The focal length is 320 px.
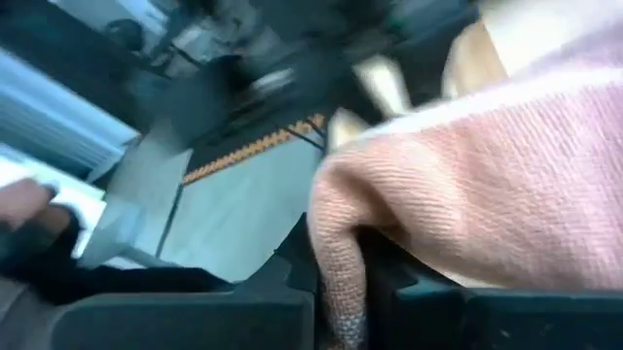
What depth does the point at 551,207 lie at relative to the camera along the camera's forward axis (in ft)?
0.298

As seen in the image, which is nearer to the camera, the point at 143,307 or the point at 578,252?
the point at 143,307

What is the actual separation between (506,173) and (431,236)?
0.107 feet

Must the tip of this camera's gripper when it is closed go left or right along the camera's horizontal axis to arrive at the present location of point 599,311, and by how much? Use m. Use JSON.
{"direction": "right", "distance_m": 0.021}

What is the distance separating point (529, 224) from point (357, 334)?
5.9 centimetres

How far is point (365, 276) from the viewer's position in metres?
0.072

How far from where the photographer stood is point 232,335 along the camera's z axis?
0.114ft

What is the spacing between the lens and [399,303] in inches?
2.17

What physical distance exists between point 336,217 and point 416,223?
22 mm

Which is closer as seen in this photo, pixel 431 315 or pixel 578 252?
pixel 431 315

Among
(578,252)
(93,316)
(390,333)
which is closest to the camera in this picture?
(93,316)

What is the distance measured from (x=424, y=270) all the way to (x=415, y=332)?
0.065 ft

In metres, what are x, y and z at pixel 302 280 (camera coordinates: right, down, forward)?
(-0.002, 0.021, 0.062)

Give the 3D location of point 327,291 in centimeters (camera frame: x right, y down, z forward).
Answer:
(0.4, 2.7, 7.3)

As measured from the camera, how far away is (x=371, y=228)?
0.087m

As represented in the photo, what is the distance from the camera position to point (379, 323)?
0.216 feet

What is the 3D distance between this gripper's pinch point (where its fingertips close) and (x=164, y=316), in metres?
0.080

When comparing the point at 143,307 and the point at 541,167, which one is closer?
the point at 143,307

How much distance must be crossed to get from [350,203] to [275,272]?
0.027m

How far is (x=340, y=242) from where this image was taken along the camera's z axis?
77 millimetres

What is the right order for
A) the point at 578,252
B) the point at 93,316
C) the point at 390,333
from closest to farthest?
the point at 93,316
the point at 390,333
the point at 578,252

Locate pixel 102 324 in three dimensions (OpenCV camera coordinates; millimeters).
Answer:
(-22, 16, 34)

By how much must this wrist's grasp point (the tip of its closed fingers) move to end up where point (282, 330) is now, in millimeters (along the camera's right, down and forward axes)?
(-14, -2, -75)

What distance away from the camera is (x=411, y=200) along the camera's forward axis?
0.267 ft

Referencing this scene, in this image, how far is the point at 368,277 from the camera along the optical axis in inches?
2.80
